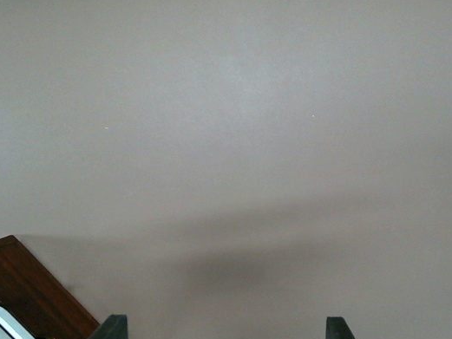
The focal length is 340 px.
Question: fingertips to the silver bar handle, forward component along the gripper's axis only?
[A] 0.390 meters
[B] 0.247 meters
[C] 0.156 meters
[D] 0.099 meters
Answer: B

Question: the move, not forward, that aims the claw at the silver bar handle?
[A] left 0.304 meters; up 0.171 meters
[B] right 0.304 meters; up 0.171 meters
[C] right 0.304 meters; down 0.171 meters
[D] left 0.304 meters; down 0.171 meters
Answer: D

